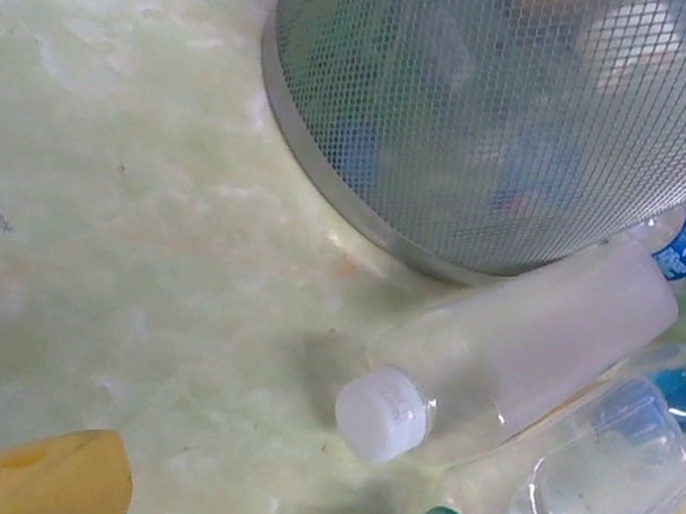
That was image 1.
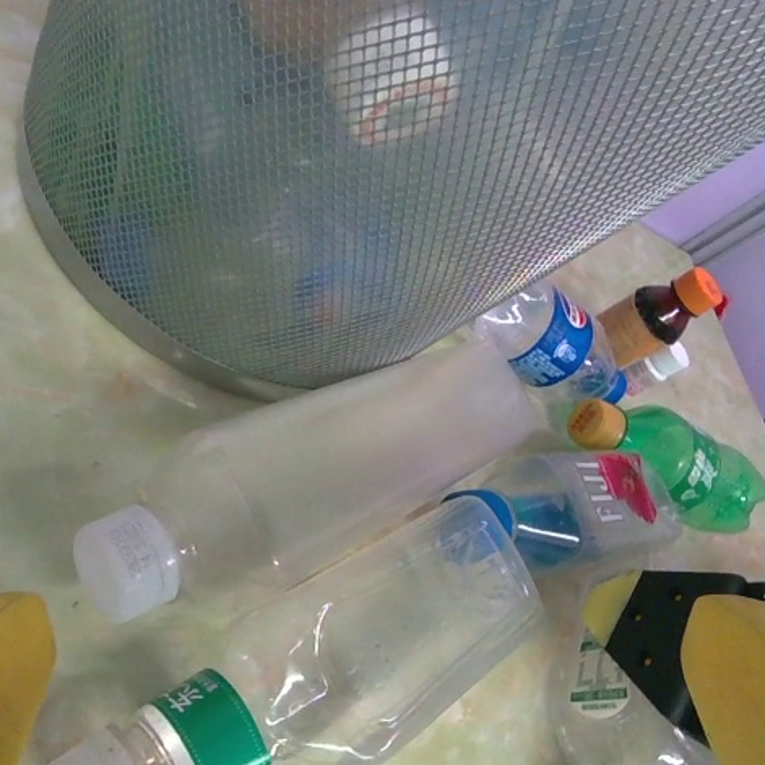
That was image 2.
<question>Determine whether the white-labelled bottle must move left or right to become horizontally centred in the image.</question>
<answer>right</answer>
